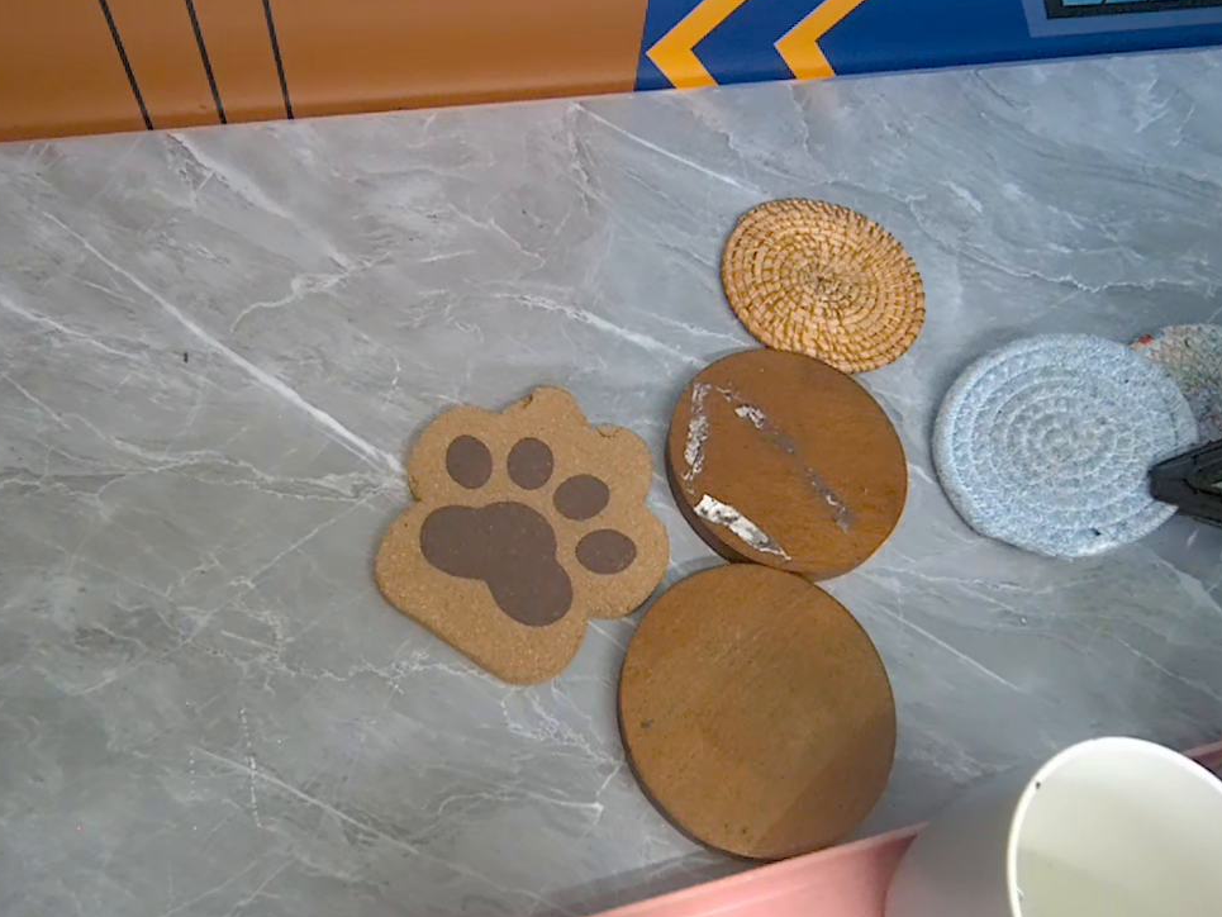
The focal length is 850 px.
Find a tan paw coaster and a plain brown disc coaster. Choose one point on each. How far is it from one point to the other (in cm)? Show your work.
Tan paw coaster: at (526, 549), depth: about 35.1 cm
Plain brown disc coaster: at (754, 695), depth: about 33.3 cm
Difference across the image: about 10.5 cm
Depth difference = 35.1 - 33.3 = 1.8 cm
Distance = sqrt(difference across the image^2 + depth difference^2) = sqrt(10.5^2 + 1.8^2) = 10.7 cm
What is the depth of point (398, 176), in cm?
44.1
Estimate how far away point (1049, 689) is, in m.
0.362
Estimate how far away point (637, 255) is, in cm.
43.9
